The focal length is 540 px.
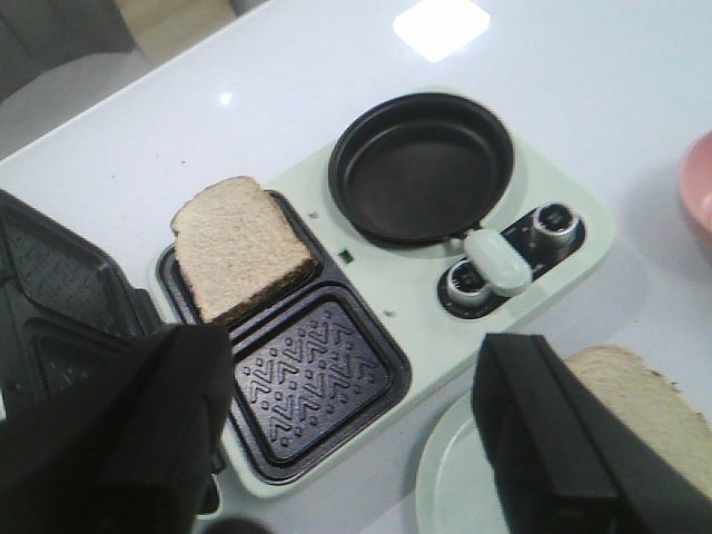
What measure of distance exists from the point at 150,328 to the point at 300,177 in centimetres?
19.5

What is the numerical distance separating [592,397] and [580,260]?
36.8 centimetres

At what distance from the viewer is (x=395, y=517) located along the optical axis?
1.358ft

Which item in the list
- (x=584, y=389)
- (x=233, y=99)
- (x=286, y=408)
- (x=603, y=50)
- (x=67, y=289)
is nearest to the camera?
(x=584, y=389)

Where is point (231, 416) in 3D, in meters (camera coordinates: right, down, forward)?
(-0.095, 0.133, 0.417)

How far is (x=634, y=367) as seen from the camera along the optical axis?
15.65 inches

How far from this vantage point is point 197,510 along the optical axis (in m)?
0.093

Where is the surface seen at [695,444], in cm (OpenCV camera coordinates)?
(22.6, 13.5, 36.6)

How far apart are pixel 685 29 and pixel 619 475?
697mm

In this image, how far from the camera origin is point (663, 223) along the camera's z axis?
1.642 feet

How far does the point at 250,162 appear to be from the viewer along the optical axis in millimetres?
638

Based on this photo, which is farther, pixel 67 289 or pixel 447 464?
pixel 447 464

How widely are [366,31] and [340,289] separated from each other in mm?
417

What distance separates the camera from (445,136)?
0.531 metres

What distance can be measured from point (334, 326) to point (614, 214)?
0.286m

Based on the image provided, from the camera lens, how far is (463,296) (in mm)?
412

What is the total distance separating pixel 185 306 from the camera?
1.570 ft

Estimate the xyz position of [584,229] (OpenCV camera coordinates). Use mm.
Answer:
(184, -10, 443)

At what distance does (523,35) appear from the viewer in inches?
26.25

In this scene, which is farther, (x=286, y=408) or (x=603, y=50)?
(x=603, y=50)

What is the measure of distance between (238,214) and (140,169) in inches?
9.13

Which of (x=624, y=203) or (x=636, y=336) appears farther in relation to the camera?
(x=624, y=203)

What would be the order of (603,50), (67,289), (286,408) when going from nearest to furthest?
(67,289), (286,408), (603,50)
